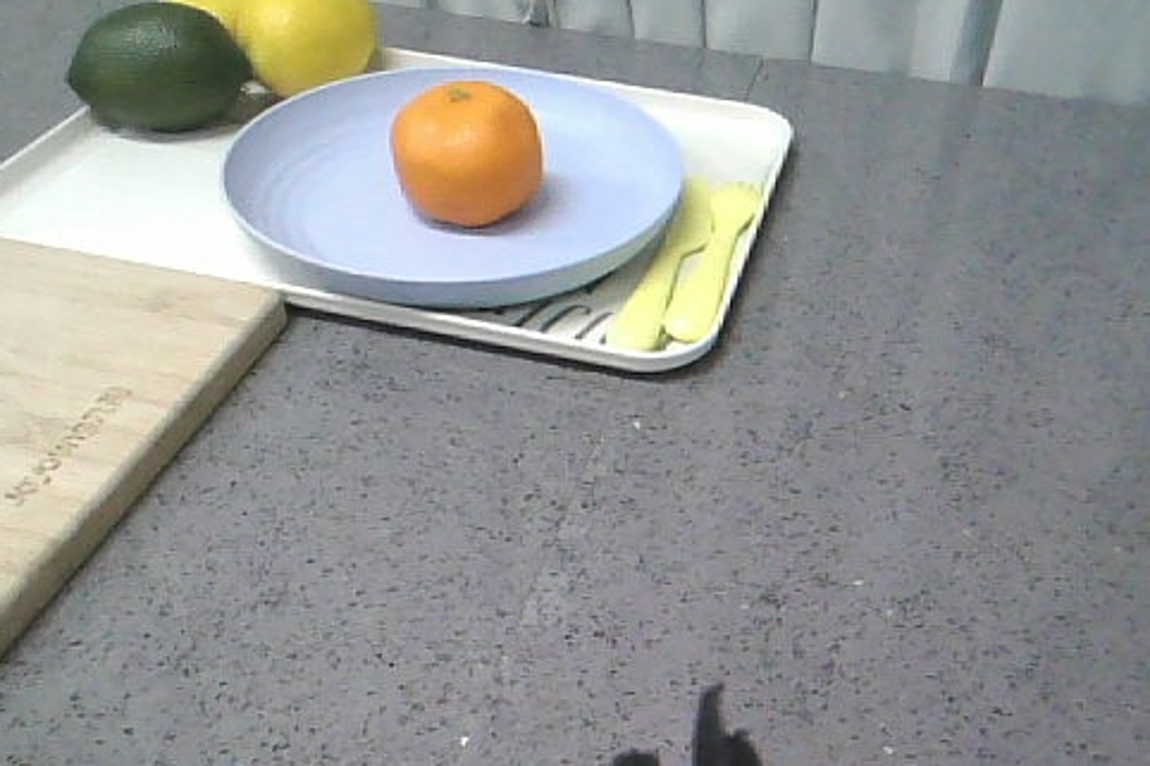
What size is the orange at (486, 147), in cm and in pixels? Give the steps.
Physical size: about 6.9 cm
Edge pixels: (396, 171), (537, 135)
Apparent size = sqrt((537 - 396)^2 + (171 - 135)^2) = 146 px
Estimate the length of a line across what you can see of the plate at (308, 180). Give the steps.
Physical size: about 22.0 cm
Edge pixels: (223, 187), (681, 187)
Apparent size = 681 - 223 = 458 px
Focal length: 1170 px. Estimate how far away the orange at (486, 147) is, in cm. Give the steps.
Depth = focal length * physical size / apparent size = 1170 * 6.9 / 146 = 55.3 cm
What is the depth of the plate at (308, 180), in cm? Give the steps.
Depth = focal length * physical size / apparent size = 1170 * 22.0 / 458 = 56.2 cm
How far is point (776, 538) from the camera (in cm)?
44.3
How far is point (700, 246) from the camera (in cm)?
58.5
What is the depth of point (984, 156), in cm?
68.8
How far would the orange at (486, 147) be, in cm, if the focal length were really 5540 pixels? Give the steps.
Depth = focal length * physical size / apparent size = 5540 * 6.9 / 146 = 261.8 cm
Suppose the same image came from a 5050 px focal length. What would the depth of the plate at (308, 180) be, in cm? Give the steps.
Depth = focal length * physical size / apparent size = 5050 * 22.0 / 458 = 242.6 cm
